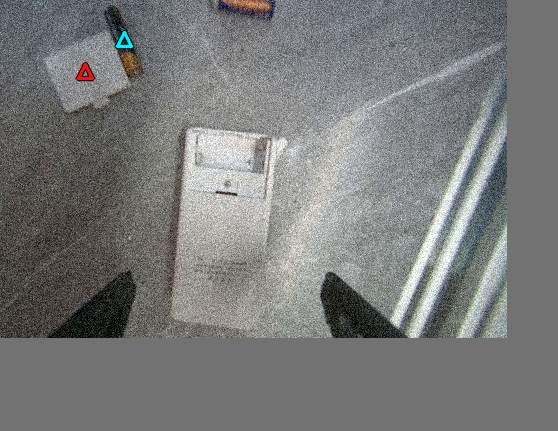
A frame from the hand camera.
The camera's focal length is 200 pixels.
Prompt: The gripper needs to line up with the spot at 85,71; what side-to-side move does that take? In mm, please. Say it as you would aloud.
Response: Ninety-seven millimetres to the left

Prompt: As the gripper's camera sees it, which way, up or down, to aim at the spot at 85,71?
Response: Up

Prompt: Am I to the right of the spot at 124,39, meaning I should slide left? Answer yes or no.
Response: Yes

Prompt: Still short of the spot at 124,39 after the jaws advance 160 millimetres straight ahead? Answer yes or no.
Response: No

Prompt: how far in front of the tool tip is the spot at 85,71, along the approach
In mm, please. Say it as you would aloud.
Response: Ninety-two millimetres

